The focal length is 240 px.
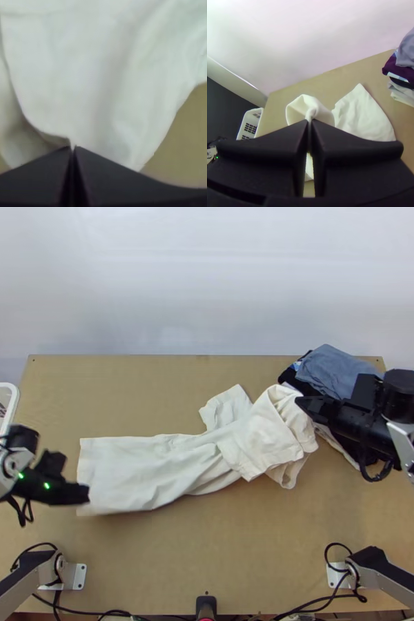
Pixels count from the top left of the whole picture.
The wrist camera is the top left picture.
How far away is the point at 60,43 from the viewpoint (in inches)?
7.22

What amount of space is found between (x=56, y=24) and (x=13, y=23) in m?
0.035

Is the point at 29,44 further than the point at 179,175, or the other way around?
the point at 179,175

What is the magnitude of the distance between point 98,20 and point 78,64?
43mm

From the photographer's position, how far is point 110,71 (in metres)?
0.199

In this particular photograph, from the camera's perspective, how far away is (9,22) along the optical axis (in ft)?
0.528

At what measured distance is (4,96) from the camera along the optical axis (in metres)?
0.165

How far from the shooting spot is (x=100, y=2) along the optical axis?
196 millimetres

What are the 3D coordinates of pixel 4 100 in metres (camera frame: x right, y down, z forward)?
(-0.073, -0.002, 0.165)

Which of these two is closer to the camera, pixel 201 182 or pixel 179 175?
pixel 179 175

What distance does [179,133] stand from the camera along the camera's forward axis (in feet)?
1.015

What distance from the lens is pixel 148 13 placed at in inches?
8.31

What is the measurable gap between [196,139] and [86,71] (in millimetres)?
224

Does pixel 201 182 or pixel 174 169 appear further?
pixel 201 182

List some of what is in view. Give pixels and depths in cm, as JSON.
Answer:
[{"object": "t-shirt", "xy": [74, 39], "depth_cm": 18.9}]

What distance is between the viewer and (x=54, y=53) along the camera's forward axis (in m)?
0.182

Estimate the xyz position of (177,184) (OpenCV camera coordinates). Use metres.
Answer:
(0.117, 0.124, 0.339)

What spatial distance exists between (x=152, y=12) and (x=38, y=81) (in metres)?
0.125
